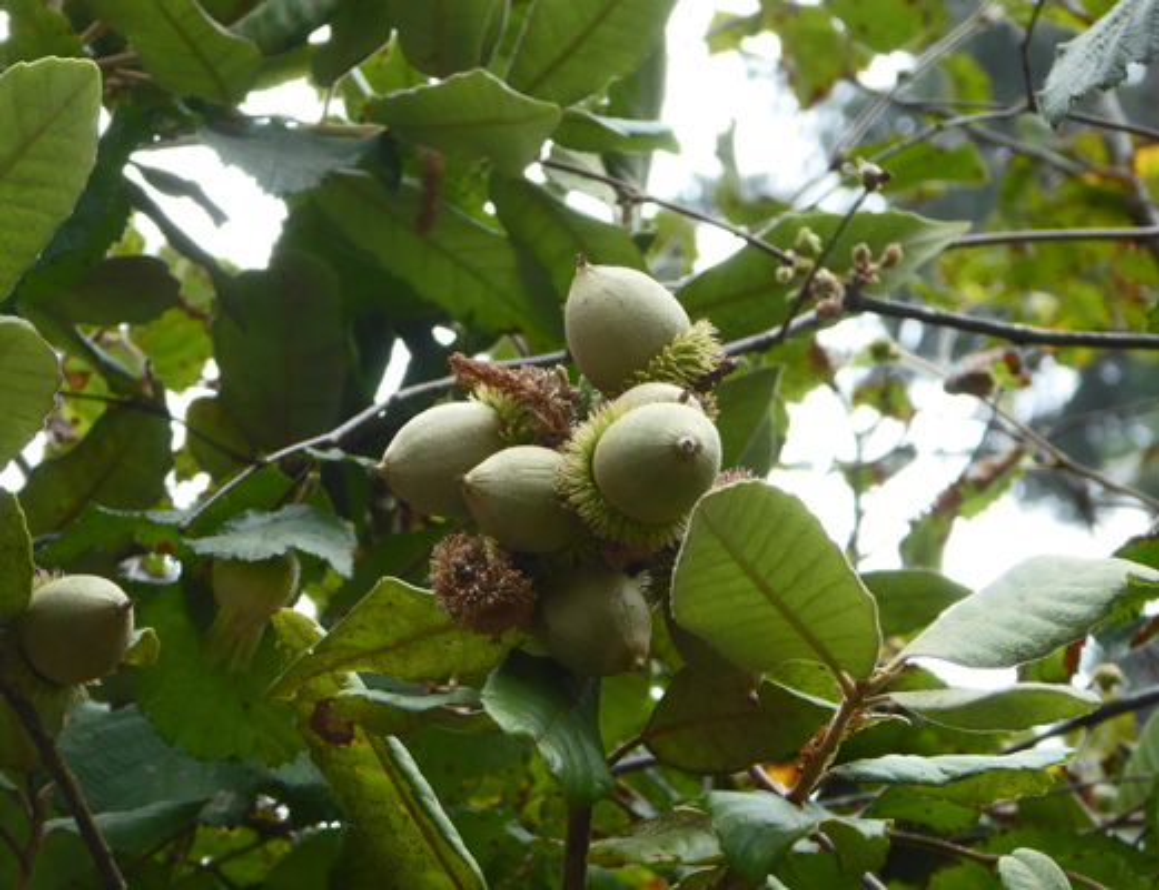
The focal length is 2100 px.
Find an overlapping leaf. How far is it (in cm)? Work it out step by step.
Position in the image: (770, 584)
Opposite edges: (690, 521), (875, 664)
Span in pixels = sqrt((875 - 690)^2 + (664 - 521)^2) = 234 px
Physical span ≈ 3.5 cm
Distance from the camera = focal length * physical span / span in pixels = 2100 * 3.5 / 234 = 31.4 cm
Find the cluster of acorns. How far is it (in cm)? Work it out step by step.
Position in the image: (572, 472)
Opposite edges: (492, 633), (661, 285)
Span in pixels = sqrt((661 - 492)^2 + (633 - 285)^2) = 387 px
Physical span ≈ 6.1 cm
Distance from the camera = focal length * physical span / span in pixels = 2100 * 6.1 / 387 = 33.1 cm
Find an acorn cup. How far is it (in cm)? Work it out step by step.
Position in the image: (639, 470)
Opposite edges: (575, 508), (715, 428)
Span in pixels = sqrt((715 - 575)^2 + (508 - 428)^2) = 161 px
Physical span ≈ 2.5 cm
Distance from the camera = focal length * physical span / span in pixels = 2100 * 2.5 / 161 = 32.6 cm
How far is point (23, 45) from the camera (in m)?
0.441
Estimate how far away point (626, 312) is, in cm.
34.7
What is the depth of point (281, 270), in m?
0.465
